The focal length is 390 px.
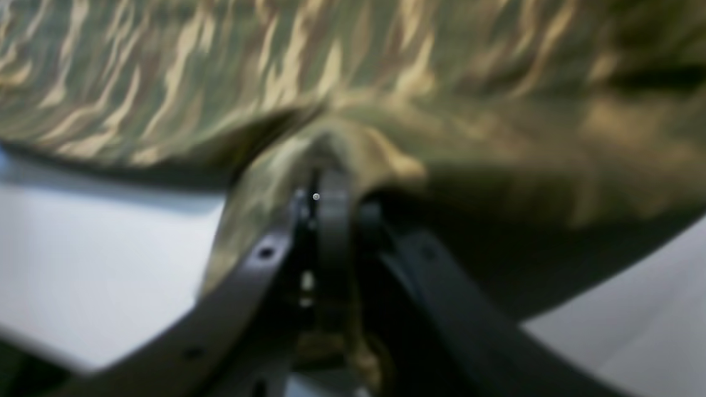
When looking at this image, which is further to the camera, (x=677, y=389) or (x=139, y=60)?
(x=139, y=60)

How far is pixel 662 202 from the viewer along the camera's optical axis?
14.0 cm

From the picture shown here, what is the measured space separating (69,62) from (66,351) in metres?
0.229

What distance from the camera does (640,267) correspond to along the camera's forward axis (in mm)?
148

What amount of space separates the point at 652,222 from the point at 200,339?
0.156 meters

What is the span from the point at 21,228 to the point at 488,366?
1.095 ft

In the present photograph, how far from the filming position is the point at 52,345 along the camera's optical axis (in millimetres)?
227

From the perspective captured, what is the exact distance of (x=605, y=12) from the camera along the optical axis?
0.175 m

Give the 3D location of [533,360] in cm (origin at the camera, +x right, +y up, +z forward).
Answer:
(2.6, -2.4, 5.6)

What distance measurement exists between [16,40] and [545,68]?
443mm

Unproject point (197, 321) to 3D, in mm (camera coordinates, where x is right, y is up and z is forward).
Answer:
(-26, -20, 63)

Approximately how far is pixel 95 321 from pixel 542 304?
238mm

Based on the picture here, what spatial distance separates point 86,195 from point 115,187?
2.5cm

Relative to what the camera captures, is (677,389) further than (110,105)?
No

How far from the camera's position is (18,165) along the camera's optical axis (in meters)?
0.294

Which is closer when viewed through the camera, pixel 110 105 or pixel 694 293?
pixel 694 293

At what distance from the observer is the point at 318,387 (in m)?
0.173

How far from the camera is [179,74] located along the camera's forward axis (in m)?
0.275

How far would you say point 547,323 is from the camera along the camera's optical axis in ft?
0.480

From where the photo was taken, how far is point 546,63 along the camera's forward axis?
0.177 m

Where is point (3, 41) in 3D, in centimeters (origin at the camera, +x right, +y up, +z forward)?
(-33.0, 14.8, 36.5)
